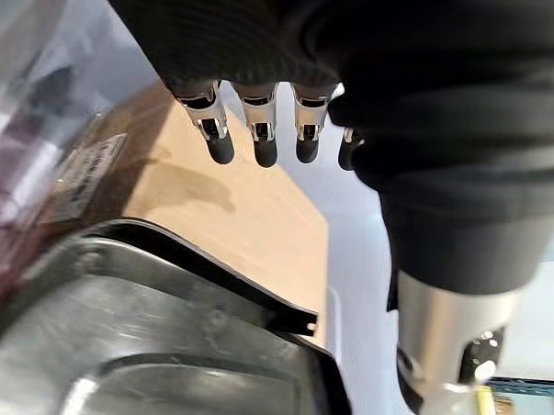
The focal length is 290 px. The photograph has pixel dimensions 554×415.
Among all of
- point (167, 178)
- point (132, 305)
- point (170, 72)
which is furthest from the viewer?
point (167, 178)

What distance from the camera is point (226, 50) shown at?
3.22 inches

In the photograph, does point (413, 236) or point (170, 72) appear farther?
point (170, 72)

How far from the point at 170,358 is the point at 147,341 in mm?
16

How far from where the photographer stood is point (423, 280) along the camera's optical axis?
66 millimetres

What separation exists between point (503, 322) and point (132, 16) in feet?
0.391

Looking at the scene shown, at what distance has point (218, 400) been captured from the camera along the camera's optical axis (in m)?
0.154

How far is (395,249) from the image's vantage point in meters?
0.072

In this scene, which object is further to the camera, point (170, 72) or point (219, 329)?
point (219, 329)

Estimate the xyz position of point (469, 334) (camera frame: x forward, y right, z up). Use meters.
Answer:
(0.066, 0.046, -0.030)

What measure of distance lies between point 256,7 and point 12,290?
12.4 centimetres

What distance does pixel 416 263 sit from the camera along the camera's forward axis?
0.217 ft

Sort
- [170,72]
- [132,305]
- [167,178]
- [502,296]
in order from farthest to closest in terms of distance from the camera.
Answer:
[167,178] → [132,305] → [170,72] → [502,296]

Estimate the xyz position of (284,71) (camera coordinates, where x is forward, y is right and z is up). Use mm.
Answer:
(87, 2, 40)

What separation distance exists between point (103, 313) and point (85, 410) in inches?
1.55

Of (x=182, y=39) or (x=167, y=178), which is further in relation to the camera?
(x=167, y=178)

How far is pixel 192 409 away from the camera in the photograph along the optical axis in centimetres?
14.4

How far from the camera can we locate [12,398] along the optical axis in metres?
0.101

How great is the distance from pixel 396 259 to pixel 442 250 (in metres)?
0.013

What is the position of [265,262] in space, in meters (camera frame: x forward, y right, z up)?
(0.268, -0.010, -0.052)

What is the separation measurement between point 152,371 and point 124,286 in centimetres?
4.4

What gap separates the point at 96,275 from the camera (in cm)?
13.3

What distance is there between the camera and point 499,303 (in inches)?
2.48
